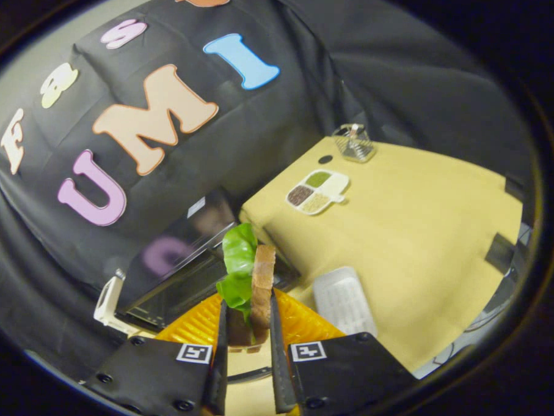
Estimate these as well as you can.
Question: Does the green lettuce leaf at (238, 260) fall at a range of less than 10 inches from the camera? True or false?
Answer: true

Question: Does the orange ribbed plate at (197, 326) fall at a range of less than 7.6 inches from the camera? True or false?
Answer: true

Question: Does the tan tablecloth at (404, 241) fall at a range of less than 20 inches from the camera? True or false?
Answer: true

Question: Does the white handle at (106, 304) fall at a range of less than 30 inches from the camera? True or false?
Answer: true

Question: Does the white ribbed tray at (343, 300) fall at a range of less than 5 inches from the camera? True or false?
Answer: false

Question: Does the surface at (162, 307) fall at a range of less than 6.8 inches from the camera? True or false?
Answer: false

